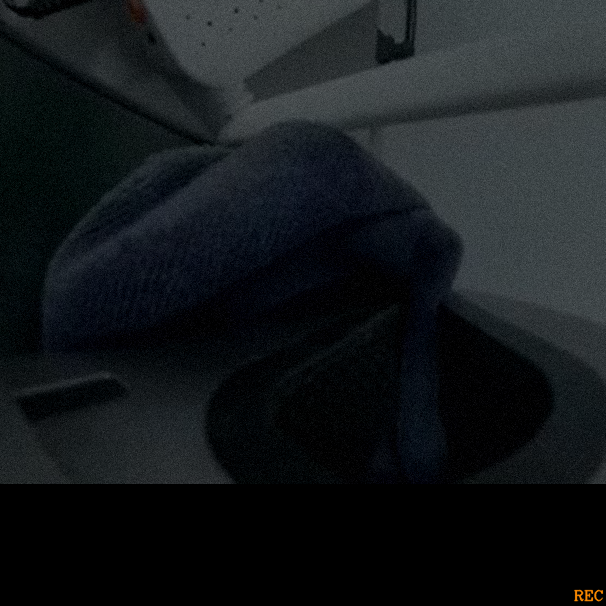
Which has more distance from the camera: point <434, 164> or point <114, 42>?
point <434, 164>
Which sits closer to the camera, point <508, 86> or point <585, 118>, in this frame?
point <508, 86>
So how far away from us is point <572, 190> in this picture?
0.102 meters
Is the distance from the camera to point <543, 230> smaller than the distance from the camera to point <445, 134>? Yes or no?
yes
